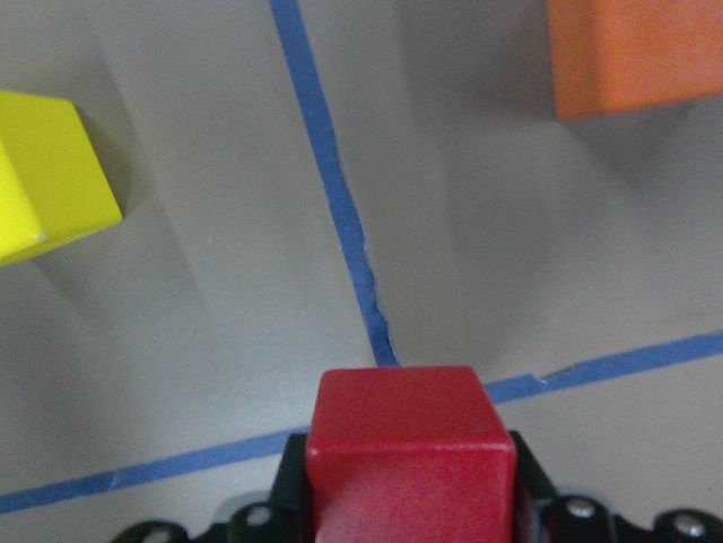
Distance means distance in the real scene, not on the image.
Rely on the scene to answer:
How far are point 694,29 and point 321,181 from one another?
125 millimetres

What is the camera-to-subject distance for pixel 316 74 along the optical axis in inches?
7.54

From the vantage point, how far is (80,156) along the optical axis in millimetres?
191

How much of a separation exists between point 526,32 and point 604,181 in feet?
0.196

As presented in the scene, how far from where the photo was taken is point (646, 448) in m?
0.212

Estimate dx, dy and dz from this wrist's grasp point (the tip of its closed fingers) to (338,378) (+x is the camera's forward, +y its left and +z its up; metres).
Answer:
(0.008, 0.020, 0.025)

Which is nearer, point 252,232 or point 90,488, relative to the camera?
point 252,232

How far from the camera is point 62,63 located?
0.648ft

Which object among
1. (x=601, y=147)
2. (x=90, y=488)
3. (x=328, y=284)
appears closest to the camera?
(x=601, y=147)

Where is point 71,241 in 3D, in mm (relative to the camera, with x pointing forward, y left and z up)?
(206, 117, 10)

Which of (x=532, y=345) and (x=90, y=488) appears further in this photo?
(x=90, y=488)

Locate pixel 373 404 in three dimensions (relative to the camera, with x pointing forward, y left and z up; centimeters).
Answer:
(14.9, -0.1, -3.9)

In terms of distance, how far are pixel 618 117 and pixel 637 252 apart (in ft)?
0.165

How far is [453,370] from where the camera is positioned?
17.2 centimetres

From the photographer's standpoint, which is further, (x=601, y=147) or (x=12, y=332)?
(x=12, y=332)

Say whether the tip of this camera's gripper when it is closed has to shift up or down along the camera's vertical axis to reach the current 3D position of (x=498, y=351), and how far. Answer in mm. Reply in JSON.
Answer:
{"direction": "up", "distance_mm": 27}

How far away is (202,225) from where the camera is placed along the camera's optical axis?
208mm

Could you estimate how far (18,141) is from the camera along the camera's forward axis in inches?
6.43

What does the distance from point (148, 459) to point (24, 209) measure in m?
0.129

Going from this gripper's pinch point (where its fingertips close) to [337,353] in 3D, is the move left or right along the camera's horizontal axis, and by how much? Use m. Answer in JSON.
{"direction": "left", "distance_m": 0.024}

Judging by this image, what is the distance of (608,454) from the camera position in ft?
0.701

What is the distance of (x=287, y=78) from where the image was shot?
0.193 metres

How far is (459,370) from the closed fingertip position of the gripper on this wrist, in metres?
0.035

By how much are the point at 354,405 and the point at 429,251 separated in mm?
75

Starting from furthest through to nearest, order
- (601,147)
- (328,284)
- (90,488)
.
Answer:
(90,488) > (328,284) > (601,147)

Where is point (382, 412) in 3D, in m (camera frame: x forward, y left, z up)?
(0.144, -0.004, -0.040)

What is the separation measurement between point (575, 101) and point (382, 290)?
96 mm
